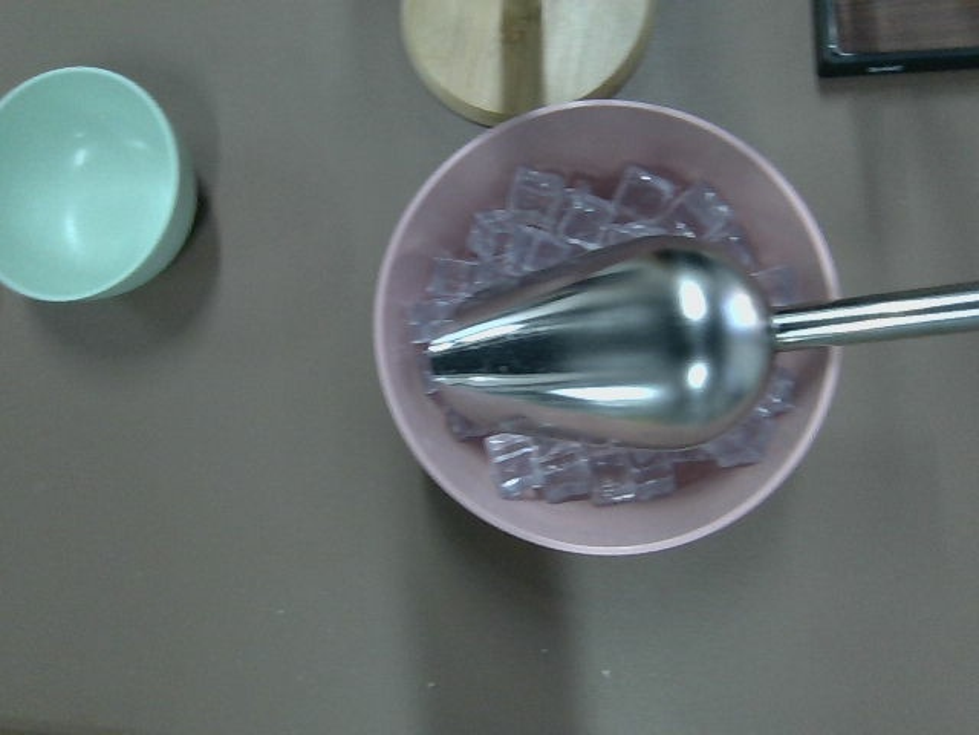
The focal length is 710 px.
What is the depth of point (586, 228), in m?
0.352
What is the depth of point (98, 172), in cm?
44.3
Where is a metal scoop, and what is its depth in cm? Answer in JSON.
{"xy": [640, 343], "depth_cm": 29.1}
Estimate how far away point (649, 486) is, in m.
0.344
